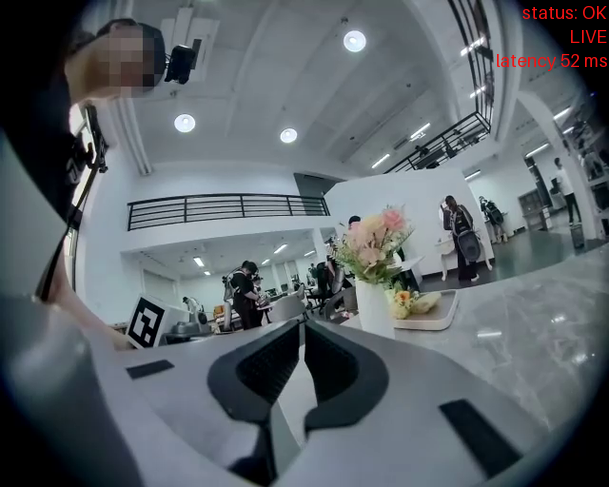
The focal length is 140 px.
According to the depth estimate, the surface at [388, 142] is 5.1 metres from the camera.
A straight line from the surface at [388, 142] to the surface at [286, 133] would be 4.9 metres long.
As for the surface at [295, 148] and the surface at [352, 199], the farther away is the surface at [295, 148].
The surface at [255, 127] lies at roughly 3.5 metres from the camera.
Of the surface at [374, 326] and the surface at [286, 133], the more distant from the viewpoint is the surface at [286, 133].
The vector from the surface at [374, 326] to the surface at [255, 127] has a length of 5.3 metres.
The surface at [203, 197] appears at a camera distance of 3.0 metres.
